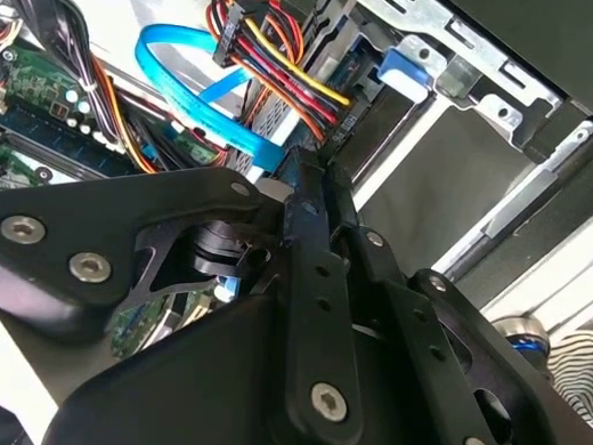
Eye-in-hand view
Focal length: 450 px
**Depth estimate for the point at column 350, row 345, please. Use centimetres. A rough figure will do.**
8 cm

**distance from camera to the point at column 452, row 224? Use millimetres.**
194 mm

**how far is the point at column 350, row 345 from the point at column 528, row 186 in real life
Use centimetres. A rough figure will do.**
12 cm

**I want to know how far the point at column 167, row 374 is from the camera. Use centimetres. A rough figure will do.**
6 cm

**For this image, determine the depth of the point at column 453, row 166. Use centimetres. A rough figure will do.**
23 cm

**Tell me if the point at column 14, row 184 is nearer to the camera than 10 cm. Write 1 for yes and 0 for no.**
0

